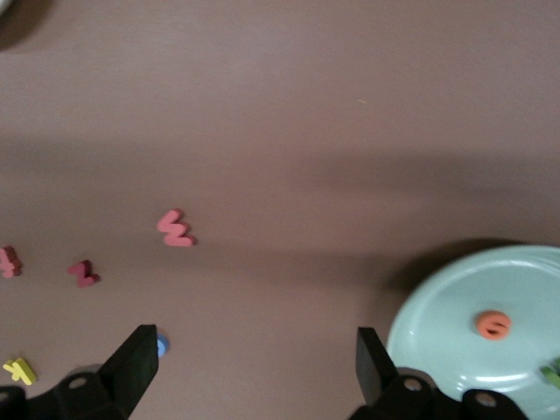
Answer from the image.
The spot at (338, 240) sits 12 in from the camera.
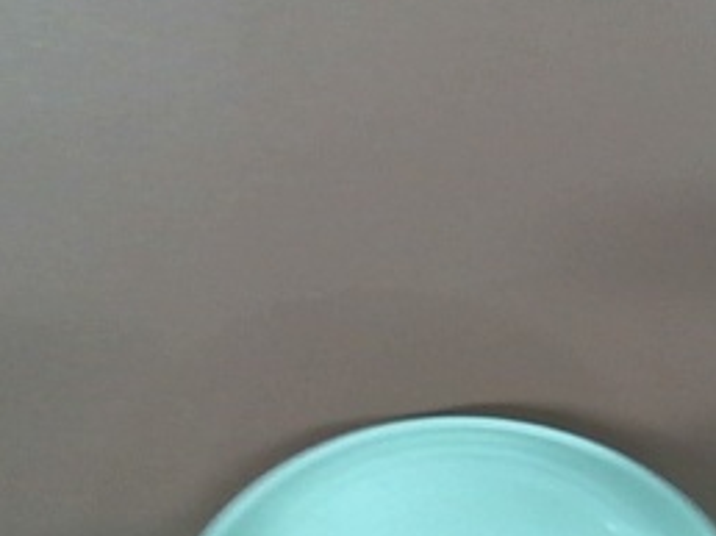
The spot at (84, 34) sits 13 in from the camera.
